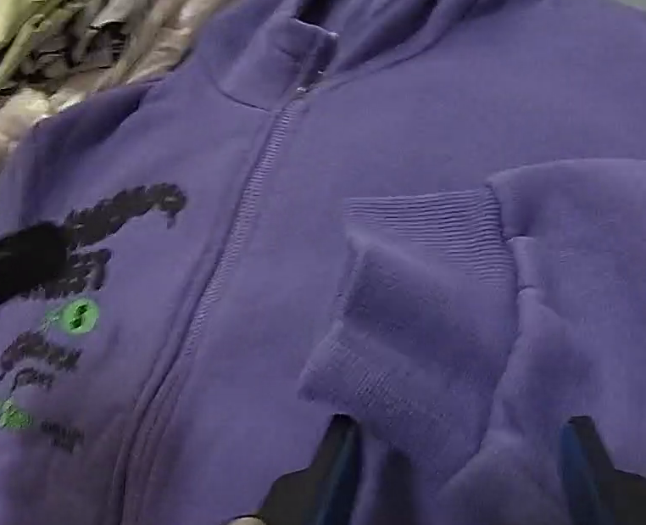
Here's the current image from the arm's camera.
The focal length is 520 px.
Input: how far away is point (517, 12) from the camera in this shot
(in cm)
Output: About 20.4cm
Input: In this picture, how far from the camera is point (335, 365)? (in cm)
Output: About 12.0cm
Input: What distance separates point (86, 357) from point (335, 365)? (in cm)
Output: About 12.7cm
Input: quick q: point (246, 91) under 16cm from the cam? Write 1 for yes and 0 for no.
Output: 0
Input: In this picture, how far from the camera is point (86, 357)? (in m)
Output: About 0.196m
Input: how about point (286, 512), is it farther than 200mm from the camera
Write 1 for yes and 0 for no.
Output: 0
